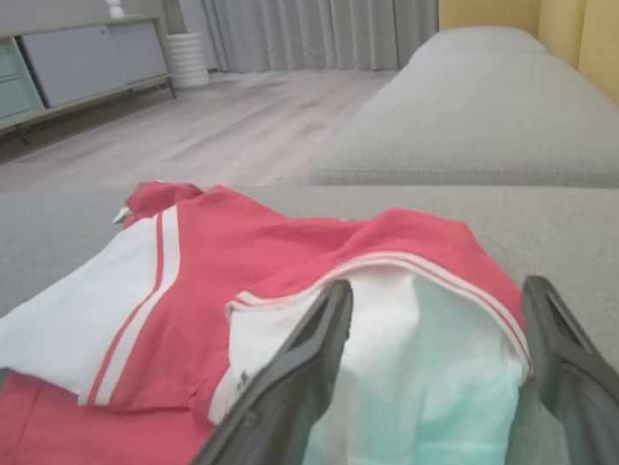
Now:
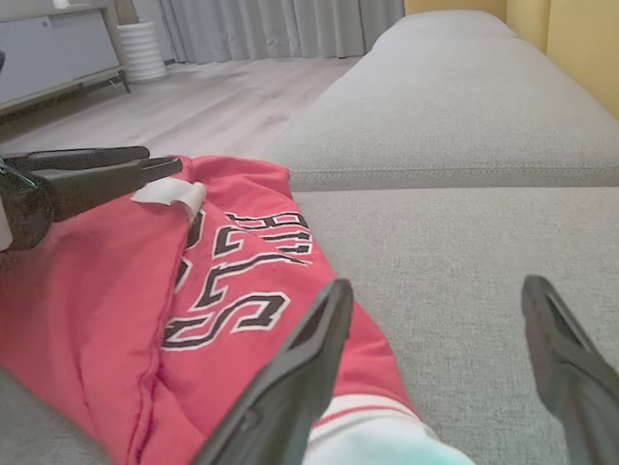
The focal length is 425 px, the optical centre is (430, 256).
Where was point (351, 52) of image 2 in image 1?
[385, 65]
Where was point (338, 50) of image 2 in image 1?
[372, 63]
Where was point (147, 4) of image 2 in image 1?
[195, 16]
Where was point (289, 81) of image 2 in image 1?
[325, 91]
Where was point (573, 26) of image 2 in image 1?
[605, 43]
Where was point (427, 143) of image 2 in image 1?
[469, 148]
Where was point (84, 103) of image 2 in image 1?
[134, 108]
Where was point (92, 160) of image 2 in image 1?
moved
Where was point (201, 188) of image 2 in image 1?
moved
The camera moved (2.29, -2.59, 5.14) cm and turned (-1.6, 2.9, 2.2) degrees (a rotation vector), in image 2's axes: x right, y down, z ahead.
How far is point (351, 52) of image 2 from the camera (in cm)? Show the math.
Match in image 1: (385, 65)
Lens distortion: small
Without the rotation = (385, 65) rotated by (1.6, -2.9, -2.2) degrees = (355, 51)
Shift in x = 355 - 351 = 4 px, too small to triangulate
Estimated depth ~ 341.8 cm
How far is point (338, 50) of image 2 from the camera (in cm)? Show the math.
Match in image 1: (372, 63)
Lens distortion: small
Without the rotation = (372, 63) rotated by (1.6, -2.9, -2.2) degrees = (341, 50)
Shift in x = 341 - 338 = 3 px, too small to triangulate
Estimated depth ~ 339.5 cm
